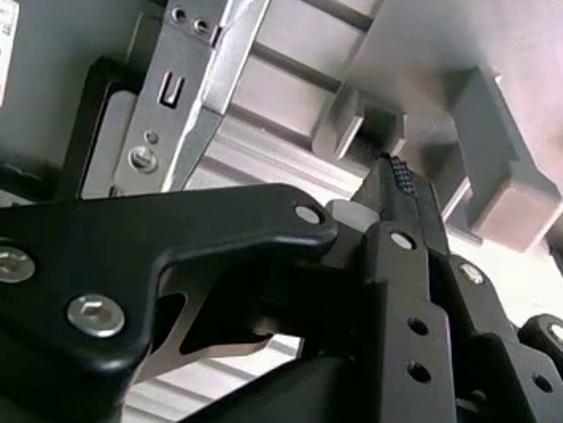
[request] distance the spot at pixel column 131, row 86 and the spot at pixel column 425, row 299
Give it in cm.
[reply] 13.5
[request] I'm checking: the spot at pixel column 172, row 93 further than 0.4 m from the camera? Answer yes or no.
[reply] no
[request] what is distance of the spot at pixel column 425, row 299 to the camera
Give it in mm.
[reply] 102
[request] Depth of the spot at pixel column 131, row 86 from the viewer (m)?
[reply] 0.204
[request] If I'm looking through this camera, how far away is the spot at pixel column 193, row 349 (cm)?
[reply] 10.9
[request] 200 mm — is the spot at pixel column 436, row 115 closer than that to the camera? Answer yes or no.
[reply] no
